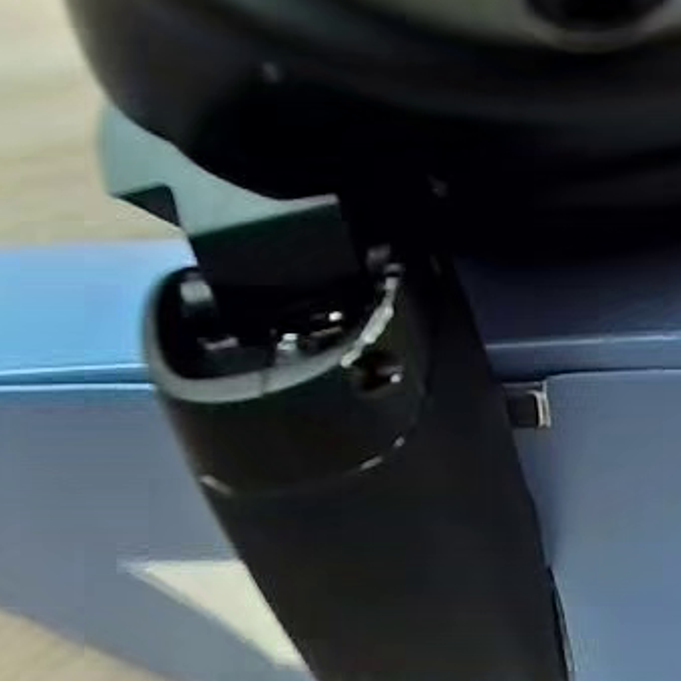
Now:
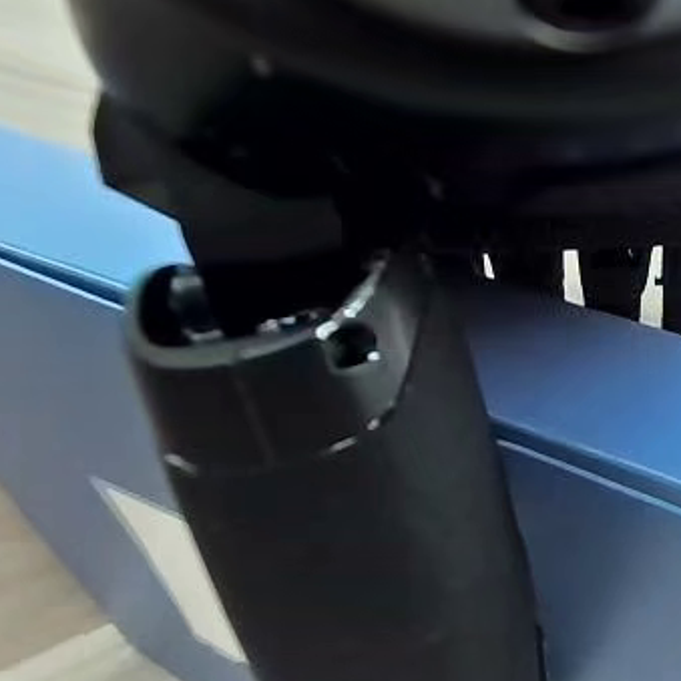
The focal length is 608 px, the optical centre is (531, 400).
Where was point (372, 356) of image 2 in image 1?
moved
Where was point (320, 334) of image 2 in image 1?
moved
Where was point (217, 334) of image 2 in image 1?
on the gripper
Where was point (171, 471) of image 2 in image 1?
on the gripper
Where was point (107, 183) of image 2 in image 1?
on the gripper
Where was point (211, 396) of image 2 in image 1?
on the gripper
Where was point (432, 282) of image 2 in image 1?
on the gripper
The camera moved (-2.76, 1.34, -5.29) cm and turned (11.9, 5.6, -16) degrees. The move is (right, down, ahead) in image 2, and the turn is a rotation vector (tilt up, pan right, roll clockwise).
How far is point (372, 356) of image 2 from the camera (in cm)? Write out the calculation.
In image 1: it moved, so can't triangulate
Estimated depth ~ 5.7 cm
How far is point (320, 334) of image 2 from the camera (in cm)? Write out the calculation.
In image 1: it moved, so can't triangulate
Estimated depth ~ 5.4 cm
